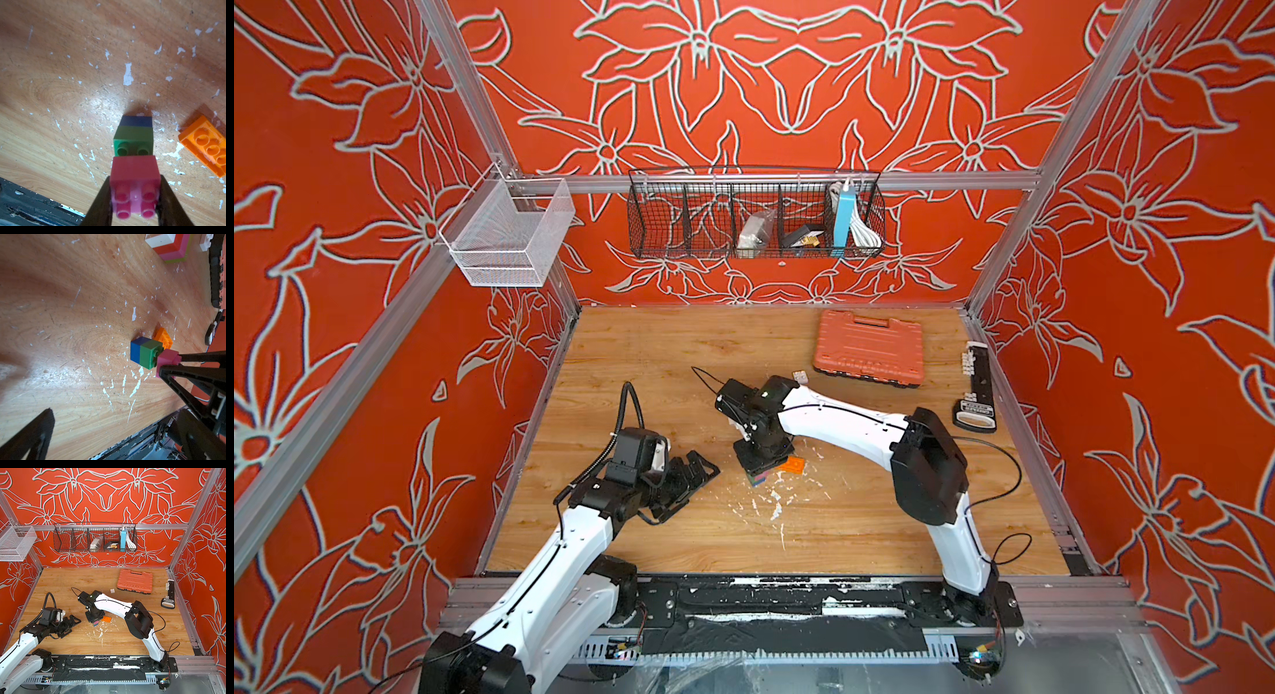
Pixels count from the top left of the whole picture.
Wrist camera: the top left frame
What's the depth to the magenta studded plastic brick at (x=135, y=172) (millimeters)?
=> Roughly 78 mm
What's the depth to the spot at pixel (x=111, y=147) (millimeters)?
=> Roughly 158 mm
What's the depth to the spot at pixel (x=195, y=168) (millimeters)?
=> Roughly 139 mm
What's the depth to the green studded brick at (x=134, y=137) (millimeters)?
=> Roughly 101 mm
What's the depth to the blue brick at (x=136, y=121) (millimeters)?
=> Roughly 122 mm
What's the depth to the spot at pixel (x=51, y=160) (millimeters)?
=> Roughly 192 mm
